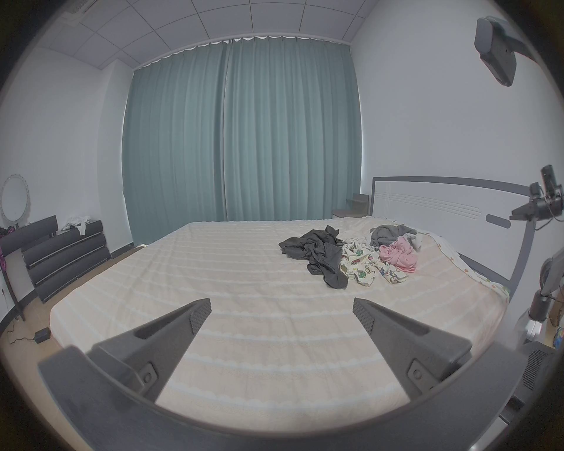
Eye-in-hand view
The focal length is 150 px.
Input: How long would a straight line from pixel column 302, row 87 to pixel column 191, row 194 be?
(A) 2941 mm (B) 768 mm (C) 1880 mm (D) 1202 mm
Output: C
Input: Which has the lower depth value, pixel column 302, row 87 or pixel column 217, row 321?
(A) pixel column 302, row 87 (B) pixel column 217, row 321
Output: B
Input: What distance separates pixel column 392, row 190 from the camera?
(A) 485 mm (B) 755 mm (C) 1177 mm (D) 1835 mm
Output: C
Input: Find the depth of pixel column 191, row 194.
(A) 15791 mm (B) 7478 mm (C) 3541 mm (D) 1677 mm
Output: D
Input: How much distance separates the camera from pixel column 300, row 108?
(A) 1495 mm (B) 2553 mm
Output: A
